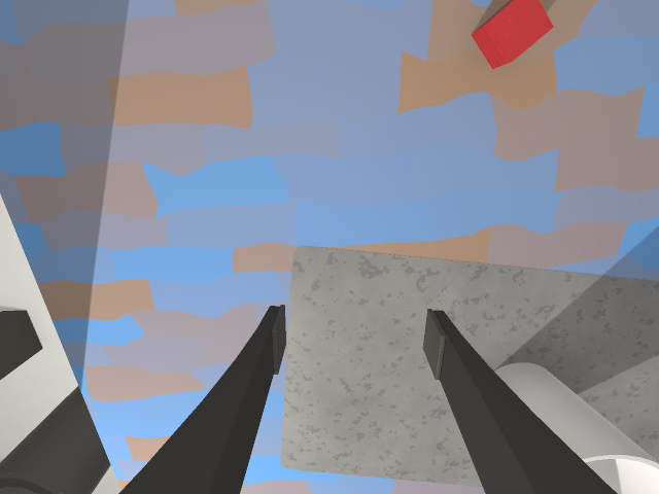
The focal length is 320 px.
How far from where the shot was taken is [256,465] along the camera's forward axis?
30.4 centimetres

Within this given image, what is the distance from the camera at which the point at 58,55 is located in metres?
0.19

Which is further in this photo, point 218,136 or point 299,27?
point 218,136

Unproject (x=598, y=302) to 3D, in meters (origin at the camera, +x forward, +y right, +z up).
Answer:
(0.236, 0.197, -0.040)

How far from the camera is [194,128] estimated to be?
20.2 cm

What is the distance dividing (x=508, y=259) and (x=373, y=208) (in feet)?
0.34

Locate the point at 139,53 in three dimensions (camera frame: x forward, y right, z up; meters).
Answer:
(0.188, -0.111, 0.114)

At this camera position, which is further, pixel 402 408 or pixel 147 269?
pixel 402 408

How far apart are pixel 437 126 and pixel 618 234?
0.15 m

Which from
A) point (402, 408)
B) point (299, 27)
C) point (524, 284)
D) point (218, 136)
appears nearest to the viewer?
point (299, 27)

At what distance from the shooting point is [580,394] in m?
0.27

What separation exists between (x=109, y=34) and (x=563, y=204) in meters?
0.30

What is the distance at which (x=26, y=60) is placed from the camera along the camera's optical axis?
0.626 ft

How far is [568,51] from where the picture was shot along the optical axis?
18.2 centimetres

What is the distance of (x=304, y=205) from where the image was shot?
21.7 centimetres

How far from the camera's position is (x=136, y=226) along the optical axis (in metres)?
0.23

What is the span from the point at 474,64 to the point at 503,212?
0.09 m
